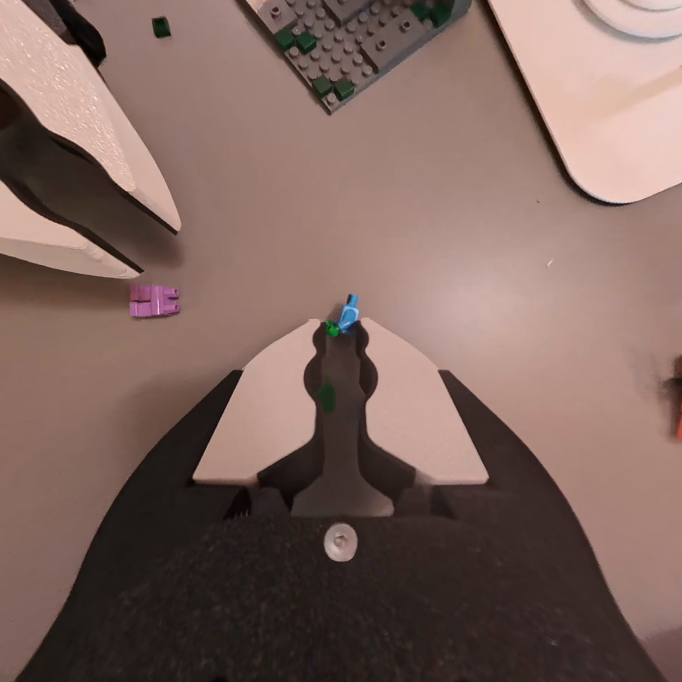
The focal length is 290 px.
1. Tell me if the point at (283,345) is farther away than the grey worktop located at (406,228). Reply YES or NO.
NO
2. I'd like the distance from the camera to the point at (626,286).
5.9 inches
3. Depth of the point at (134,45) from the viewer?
6.1 inches
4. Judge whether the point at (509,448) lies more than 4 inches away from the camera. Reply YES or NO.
NO
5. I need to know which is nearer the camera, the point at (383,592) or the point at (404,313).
the point at (383,592)
